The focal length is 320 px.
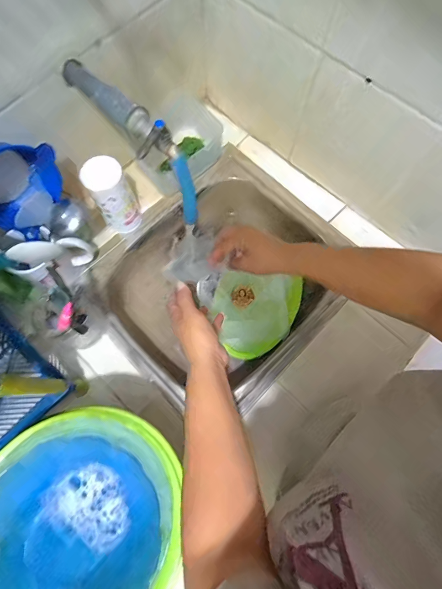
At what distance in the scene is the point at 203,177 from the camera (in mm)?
673

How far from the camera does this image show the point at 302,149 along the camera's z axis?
608mm

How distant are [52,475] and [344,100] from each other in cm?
62.1

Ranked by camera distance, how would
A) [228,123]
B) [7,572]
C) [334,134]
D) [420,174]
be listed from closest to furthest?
[7,572] < [420,174] < [334,134] < [228,123]

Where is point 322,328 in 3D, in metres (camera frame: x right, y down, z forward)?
(0.178, 0.059, 0.560)

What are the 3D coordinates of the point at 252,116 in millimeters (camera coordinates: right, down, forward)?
(62, -351, 629)

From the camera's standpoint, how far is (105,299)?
1.828ft

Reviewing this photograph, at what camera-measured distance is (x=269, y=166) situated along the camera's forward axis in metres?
0.67

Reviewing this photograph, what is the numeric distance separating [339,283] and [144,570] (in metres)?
0.38

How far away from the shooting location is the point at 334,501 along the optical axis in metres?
0.27

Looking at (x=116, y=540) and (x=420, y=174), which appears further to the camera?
(x=420, y=174)

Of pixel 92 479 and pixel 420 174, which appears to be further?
pixel 420 174

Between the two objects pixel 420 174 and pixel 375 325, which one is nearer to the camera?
pixel 420 174

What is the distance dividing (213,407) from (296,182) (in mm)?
493

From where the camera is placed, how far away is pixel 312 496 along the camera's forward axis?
288 mm

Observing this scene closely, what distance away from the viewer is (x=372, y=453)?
0.28 m

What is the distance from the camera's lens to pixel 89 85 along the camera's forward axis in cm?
42.2

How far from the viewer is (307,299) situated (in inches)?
25.34

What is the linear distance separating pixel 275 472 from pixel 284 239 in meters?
0.45

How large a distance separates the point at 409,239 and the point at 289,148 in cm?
28.5

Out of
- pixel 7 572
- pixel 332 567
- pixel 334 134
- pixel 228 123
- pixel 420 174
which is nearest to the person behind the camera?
pixel 332 567

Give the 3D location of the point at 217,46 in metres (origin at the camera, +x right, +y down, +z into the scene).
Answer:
(-0.007, -0.433, 0.558)

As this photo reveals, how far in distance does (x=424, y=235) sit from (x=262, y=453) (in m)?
0.46
